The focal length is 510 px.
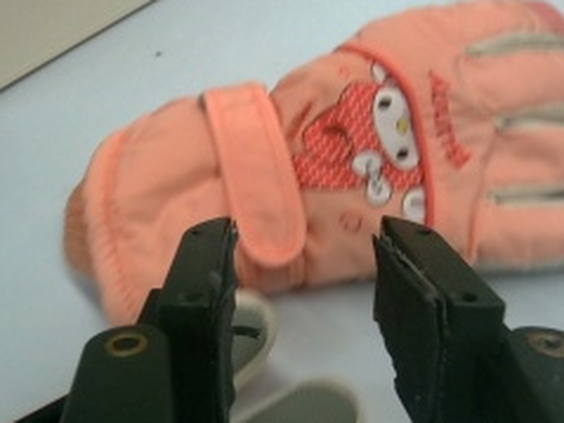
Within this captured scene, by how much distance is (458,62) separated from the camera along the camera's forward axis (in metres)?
0.184

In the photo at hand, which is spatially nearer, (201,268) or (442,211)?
(201,268)

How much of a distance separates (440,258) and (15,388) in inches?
6.30

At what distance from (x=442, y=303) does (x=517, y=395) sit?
0.016 m

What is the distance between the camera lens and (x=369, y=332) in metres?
0.182

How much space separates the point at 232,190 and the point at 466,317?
0.330 ft

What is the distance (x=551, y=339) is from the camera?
0.072 meters

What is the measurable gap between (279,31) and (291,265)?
155 mm

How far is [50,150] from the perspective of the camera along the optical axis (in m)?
0.236

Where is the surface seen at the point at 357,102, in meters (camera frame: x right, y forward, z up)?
(0.025, 0.170, 0.035)

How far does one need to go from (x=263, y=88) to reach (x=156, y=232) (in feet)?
0.202

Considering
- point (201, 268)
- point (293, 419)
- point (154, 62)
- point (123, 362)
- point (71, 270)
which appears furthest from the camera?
point (154, 62)

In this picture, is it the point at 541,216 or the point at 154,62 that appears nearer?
the point at 541,216

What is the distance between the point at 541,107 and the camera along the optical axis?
18.9 cm

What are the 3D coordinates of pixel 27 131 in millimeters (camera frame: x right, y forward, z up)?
(-122, 243, 38)

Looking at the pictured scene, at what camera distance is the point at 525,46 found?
0.197m

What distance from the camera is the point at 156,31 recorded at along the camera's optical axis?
0.278 meters

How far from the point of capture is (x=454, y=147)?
17.3cm

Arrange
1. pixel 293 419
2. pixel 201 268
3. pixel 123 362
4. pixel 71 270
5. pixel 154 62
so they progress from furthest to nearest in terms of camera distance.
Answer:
pixel 154 62 > pixel 71 270 > pixel 293 419 > pixel 201 268 > pixel 123 362

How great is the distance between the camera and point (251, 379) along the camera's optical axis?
17.1cm

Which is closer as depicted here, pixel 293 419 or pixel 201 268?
pixel 201 268

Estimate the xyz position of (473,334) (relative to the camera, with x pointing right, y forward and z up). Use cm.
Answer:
(2.7, 7.4, -1.8)
